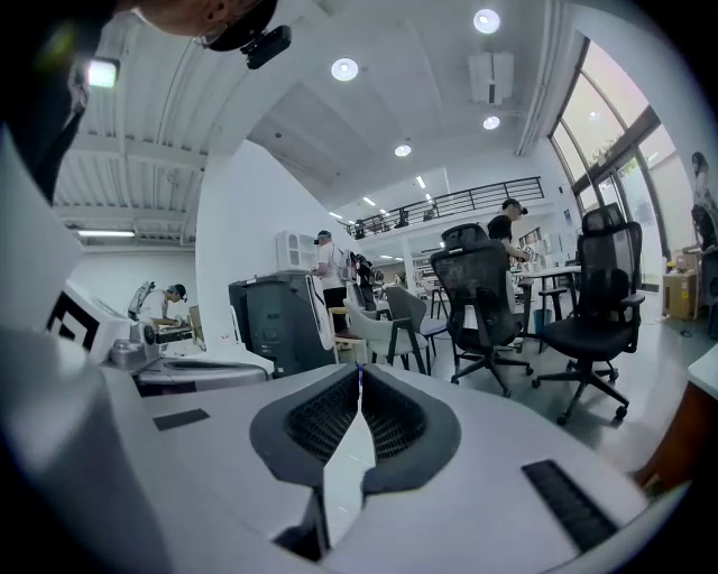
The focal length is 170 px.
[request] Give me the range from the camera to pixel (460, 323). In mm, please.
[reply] Around 1027 mm.
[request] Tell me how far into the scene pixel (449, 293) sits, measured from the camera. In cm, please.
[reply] I'd say 113.4 cm.
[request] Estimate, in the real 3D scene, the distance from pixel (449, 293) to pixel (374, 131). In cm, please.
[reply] Estimated: 578.9 cm.
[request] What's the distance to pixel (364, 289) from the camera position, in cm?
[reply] Its depth is about 385.3 cm.
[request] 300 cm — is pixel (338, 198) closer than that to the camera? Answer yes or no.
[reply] no
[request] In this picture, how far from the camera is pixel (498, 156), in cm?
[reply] Estimated at 361.6 cm.
